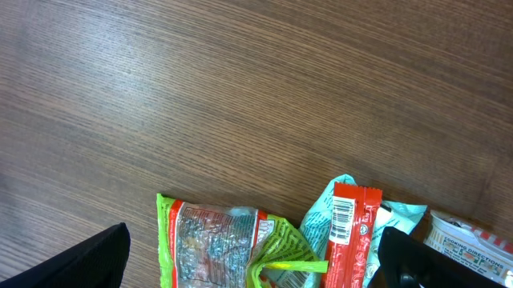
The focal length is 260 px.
If the pale green packet located at <221, 242> were picked up and set down at the barcode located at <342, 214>, which way would it have moved across the image: left or right?
right
Would advancing the gripper 4 centimeters along its pointing direction leave the fingertips short of the point level with the red-and-white packet located at <357, 199>? Write 1 for yes and 0 for no.
1
Tell me the move, in the camera's own directions (left/right, up/down, forward/back), that brings the pale green packet located at <221, 242> to where the red-and-white packet located at <357, 199> is. I need it in cm.
right: 10.0; up: 3.8; back: 1.7
